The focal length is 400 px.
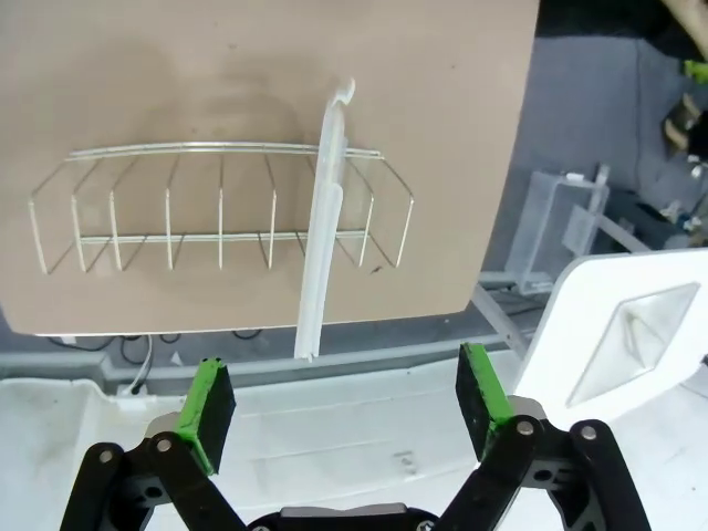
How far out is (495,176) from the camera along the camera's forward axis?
0.432 meters

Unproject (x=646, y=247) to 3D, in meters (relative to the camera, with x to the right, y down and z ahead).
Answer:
(1.316, -0.118, 1.474)

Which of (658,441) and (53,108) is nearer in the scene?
(53,108)

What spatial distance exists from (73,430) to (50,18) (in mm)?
1460

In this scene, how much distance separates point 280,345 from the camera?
164.2 centimetres

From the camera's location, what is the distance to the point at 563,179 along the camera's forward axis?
146.5 cm

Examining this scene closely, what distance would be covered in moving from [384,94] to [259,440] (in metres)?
1.362

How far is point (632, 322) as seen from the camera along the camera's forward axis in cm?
69.8

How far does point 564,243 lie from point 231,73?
5.891ft

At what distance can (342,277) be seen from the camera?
44.5 cm

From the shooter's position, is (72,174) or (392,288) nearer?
(72,174)

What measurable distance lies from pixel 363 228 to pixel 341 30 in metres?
0.202

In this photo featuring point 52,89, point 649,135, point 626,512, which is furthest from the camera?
point 649,135

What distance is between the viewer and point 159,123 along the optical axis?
30.9cm

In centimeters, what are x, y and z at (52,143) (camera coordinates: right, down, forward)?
(-27.7, -12.0, 28.2)

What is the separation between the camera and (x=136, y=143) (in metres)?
0.312

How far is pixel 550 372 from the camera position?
2.297 ft
